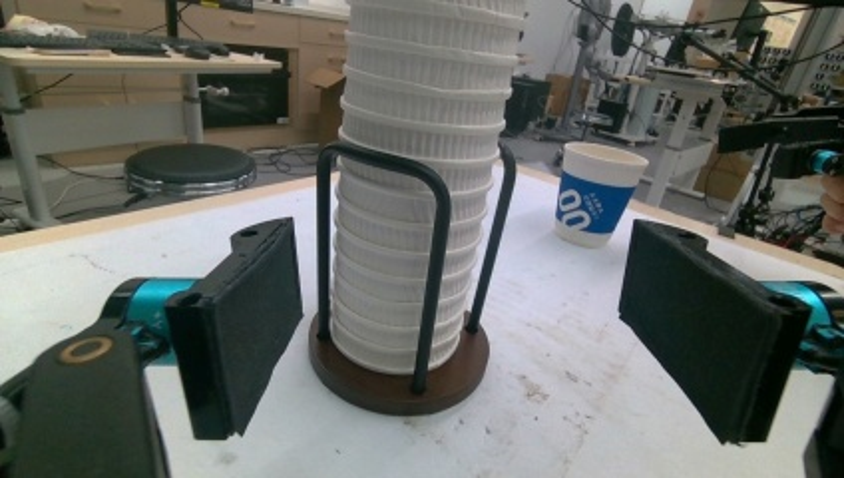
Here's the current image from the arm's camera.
The longest visible dimension of the cup is 0.11 meters.
From the image, the width of the cup is estimated at 0.06 meters.
